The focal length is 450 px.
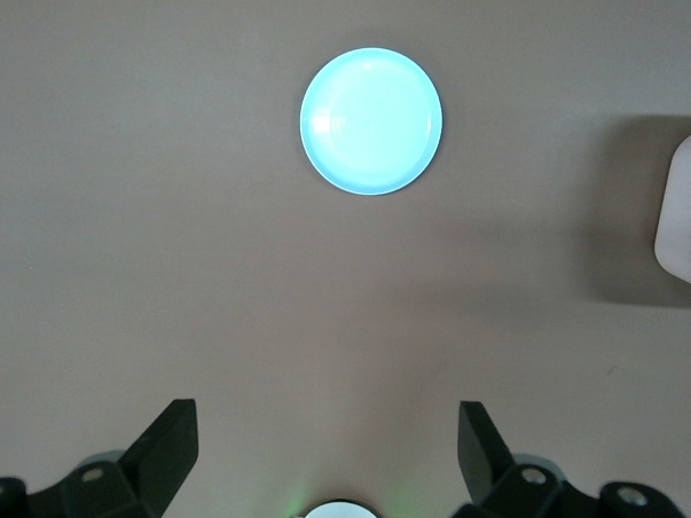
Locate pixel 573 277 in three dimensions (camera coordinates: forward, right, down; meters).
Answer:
(0.620, 0.324, 0.027)

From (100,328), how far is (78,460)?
24.4 cm

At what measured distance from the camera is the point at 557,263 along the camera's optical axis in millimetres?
618

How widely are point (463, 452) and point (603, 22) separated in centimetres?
61.5

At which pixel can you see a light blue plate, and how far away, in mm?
(373, 122), 588 mm

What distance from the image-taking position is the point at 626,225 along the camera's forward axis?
60.0cm

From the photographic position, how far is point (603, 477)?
2.247 ft

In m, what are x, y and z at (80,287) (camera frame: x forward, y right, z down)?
(0.676, -0.400, 0.043)

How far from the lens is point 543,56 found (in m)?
0.562

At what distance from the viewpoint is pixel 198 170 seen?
62.5 cm

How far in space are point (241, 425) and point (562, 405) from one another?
499 mm

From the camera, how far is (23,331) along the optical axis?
2.292 ft

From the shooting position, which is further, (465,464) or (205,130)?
(205,130)

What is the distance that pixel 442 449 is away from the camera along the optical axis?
0.694m

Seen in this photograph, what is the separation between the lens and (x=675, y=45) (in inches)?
21.57

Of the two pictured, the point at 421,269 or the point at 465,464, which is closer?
the point at 465,464

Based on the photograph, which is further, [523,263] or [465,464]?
[523,263]

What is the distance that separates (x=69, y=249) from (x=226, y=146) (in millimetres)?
288
